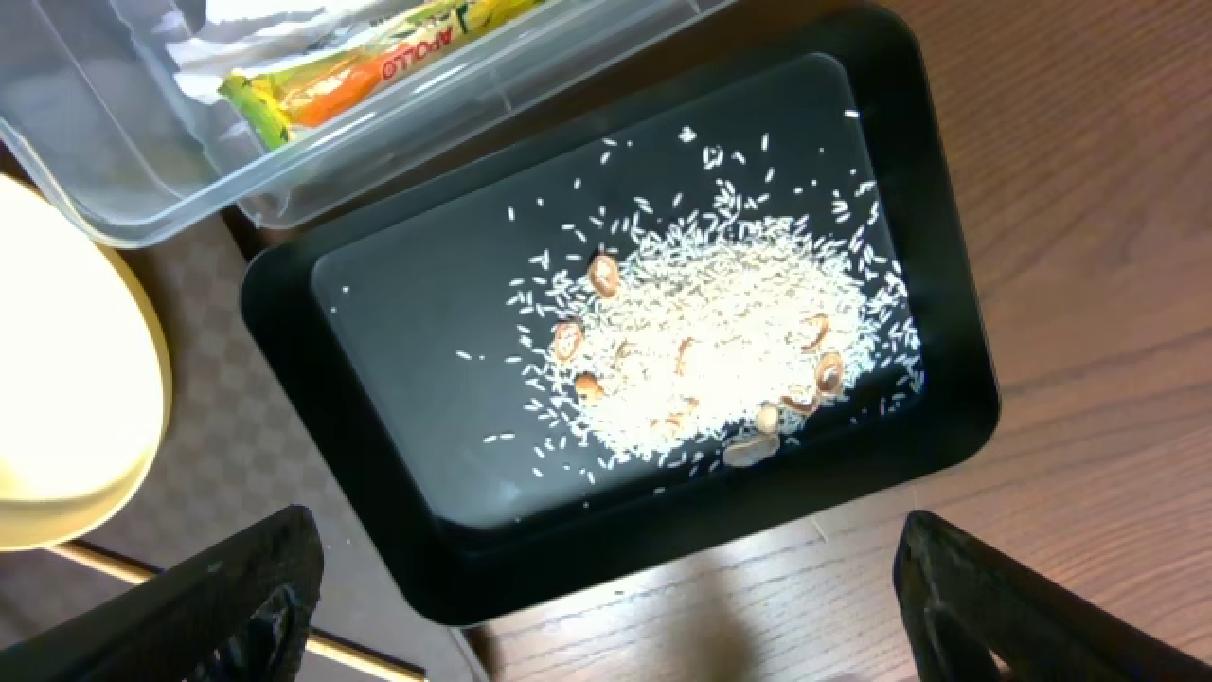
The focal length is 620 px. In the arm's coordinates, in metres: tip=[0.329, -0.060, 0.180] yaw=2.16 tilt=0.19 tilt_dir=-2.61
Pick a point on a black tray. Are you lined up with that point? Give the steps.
Black tray: at (495, 540)
Going straight down, the gripper lands at: (598, 315)
Offset right in the image: about -0.052 m
Offset up in the image: about -0.121 m
Image right, in the arm's axes = (cos(yaw), sin(yaw)) = (cos(2.16), sin(2.16)) = (-0.556, 0.831)
Image up, in the arm's axes = (-sin(yaw), cos(yaw)) = (-0.831, -0.556)
Move = offset right * image right + offset up * image up = -0.052 * (-0.556, 0.831) + (-0.121) * (-0.831, -0.556) = (0.129, 0.024) m
New position = tip + move = (0.329, -0.060) + (0.129, 0.024) = (0.458, -0.036) m
Distance to move = sqrt(0.129^2 + 0.024^2) = 0.131 m
Lined up (within 0.02 m)? 0.131 >= 0.02, so no
